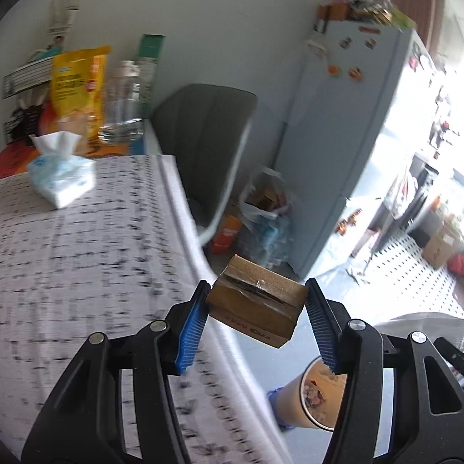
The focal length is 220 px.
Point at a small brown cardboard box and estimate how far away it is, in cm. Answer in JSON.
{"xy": [256, 306], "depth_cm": 10.1}
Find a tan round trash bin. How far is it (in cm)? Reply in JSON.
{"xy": [313, 403], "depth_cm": 56.1}
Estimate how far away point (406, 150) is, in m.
0.96
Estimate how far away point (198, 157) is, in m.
0.79
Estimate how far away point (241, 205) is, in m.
1.09
